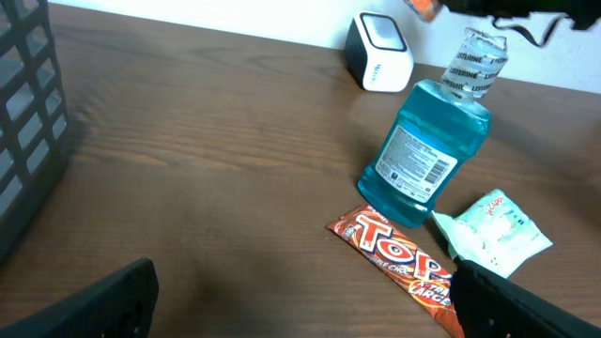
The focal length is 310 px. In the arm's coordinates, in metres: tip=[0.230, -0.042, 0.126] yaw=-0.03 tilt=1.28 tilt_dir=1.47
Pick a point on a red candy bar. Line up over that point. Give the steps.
Red candy bar: at (362, 228)
Spot straight below the gripper: below the image
Offset right in the image: about 0.084 m
Offset up in the image: about 0.118 m
Image right, in the arm's axes = (cos(yaw), sin(yaw)) = (cos(-0.03), sin(-0.03)) = (1.000, -0.030)
Image up, in the arm's axes = (-sin(yaw), cos(yaw)) = (0.030, 1.000)
Move = offset right * image right + offset up * image up = 0.084 * (1.000, -0.030) + 0.118 * (0.030, 1.000) = (0.088, 0.115) m
Target = tip + move = (0.230, -0.042) + (0.088, 0.115) = (0.318, 0.073) m
Length of the move = sqrt(0.088^2 + 0.115^2) = 0.145 m
Lined up before moving (within 0.02 m)? 0.145 >= 0.02, so no
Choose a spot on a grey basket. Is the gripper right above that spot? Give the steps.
Grey basket: at (32, 94)
Spot straight below the gripper: below the image
Offset right in the image: about -0.167 m
Offset up in the image: about 0.128 m
Image right, in the arm's axes = (cos(yaw), sin(yaw)) = (cos(-0.03), sin(-0.03)) = (1.000, -0.030)
Image up, in the arm's axes = (-sin(yaw), cos(yaw)) = (0.030, 1.000)
Move = offset right * image right + offset up * image up = -0.167 * (1.000, -0.030) + 0.128 * (0.030, 1.000) = (-0.163, 0.133) m
Target = tip + move = (0.230, -0.042) + (-0.163, 0.133) = (0.067, 0.091) m
Length of the move = sqrt((-0.163)^2 + 0.133^2) = 0.210 m
Lined up (within 0.02 m)? 0.210 >= 0.02, so no
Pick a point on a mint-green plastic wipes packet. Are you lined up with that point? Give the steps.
Mint-green plastic wipes packet: at (495, 238)
Spot straight below the gripper: below the image
Offset right in the image: about 0.214 m
Offset up in the image: about 0.120 m
Image right, in the arm's axes = (cos(yaw), sin(yaw)) = (cos(-0.03), sin(-0.03)) = (1.000, -0.030)
Image up, in the arm's axes = (-sin(yaw), cos(yaw)) = (0.030, 1.000)
Move = offset right * image right + offset up * image up = 0.214 * (1.000, -0.030) + 0.120 * (0.030, 1.000) = (0.218, 0.114) m
Target = tip + move = (0.230, -0.042) + (0.218, 0.114) = (0.448, 0.072) m
Length of the move = sqrt(0.218^2 + 0.114^2) = 0.246 m
Lined up (within 0.02 m)? 0.246 >= 0.02, so no
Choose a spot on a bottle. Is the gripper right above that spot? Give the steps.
Bottle: at (441, 127)
Spot straight below the gripper: below the image
Offset right in the image: about 0.118 m
Offset up in the image: about 0.152 m
Image right, in the arm's axes = (cos(yaw), sin(yaw)) = (cos(-0.03), sin(-0.03)) = (1.000, -0.030)
Image up, in the arm's axes = (-sin(yaw), cos(yaw)) = (0.030, 1.000)
Move = offset right * image right + offset up * image up = 0.118 * (1.000, -0.030) + 0.152 * (0.030, 1.000) = (0.123, 0.148) m
Target = tip + move = (0.230, -0.042) + (0.123, 0.148) = (0.353, 0.106) m
Length of the move = sqrt(0.123^2 + 0.148^2) = 0.192 m
Lined up (within 0.02 m)? 0.192 >= 0.02, so no
